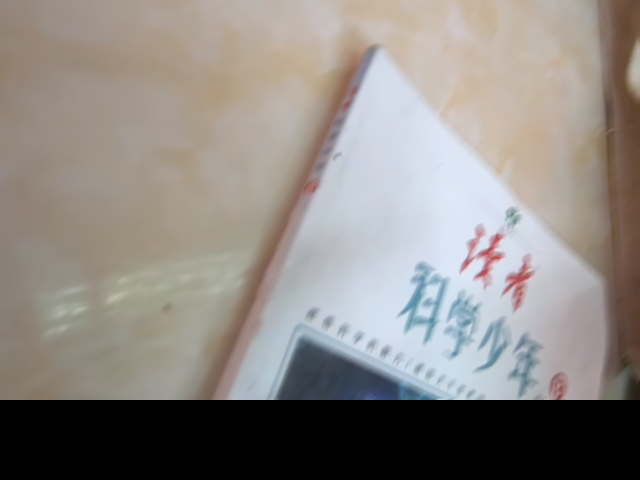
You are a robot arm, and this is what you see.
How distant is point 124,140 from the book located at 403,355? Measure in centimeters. The distance from the book located at 403,355 to point 124,140 is 10.0 centimetres.
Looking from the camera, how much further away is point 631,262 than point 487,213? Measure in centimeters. Point 631,262 is farther from the camera than point 487,213 by 7.1 centimetres.
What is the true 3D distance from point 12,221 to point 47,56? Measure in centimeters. The actual distance between point 12,221 and point 47,56 is close to 3.2 centimetres.
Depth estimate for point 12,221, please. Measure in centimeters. The distance between the lens and point 12,221 is 9.3 centimetres.
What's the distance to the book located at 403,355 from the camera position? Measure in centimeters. The book located at 403,355 lies at roughly 13.9 centimetres from the camera.
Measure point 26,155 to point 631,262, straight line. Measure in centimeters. Measured point to point, point 26,155 and point 631,262 are 29.6 centimetres apart.
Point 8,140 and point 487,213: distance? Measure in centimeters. A string stretched from point 8,140 to point 487,213 would measure 15.3 centimetres.
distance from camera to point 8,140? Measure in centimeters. Measured from the camera, point 8,140 is 9.4 centimetres away.
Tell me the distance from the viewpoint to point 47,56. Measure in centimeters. The depth of point 47,56 is 9.8 centimetres.
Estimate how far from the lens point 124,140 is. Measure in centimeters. The distance from the camera to point 124,140 is 10.5 centimetres.
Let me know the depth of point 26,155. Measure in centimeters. The distance from the camera to point 26,155 is 9.5 centimetres.
